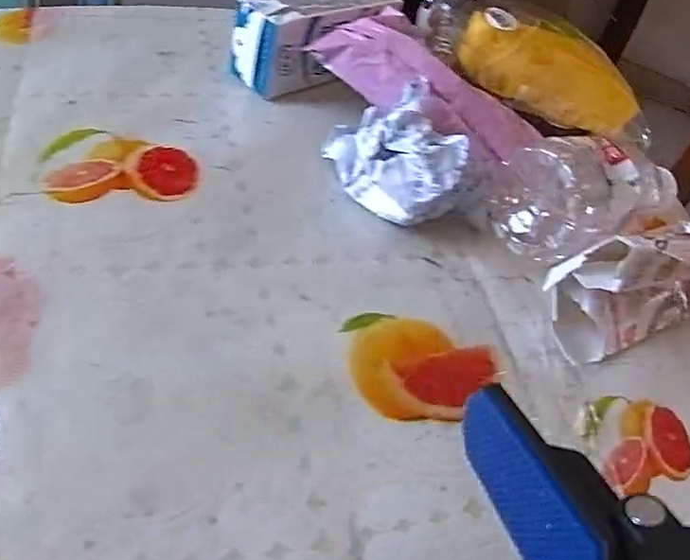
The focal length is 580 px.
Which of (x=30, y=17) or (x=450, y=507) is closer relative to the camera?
(x=450, y=507)

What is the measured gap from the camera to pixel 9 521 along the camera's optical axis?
0.512 feet

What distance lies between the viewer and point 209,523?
0.179 m

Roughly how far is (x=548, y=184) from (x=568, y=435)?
0.116 meters

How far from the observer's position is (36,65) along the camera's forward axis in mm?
297

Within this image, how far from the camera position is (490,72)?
0.339m

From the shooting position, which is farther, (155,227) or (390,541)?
(155,227)

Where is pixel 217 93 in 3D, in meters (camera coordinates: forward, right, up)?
(0.323, -0.073, 0.110)

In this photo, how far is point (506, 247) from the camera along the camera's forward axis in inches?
12.19

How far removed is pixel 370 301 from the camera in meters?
0.259

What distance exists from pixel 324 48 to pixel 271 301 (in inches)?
5.71

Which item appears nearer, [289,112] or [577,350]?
[577,350]

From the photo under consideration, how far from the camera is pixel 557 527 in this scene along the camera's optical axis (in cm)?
8.0

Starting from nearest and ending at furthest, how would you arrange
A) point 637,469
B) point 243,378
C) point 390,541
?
point 390,541
point 243,378
point 637,469

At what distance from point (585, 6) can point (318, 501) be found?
1.763 metres

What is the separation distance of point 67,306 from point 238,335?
70 mm

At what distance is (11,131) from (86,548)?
0.705 ft

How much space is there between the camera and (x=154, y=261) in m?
0.239

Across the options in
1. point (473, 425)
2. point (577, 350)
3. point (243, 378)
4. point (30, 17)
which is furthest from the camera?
point (30, 17)

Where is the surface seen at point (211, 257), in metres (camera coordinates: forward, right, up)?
(0.249, -0.058, 0.010)

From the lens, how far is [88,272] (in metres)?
0.225

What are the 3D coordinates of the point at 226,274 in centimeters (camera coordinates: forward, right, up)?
(24.5, -5.0, 0.2)

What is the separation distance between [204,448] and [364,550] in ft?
0.221
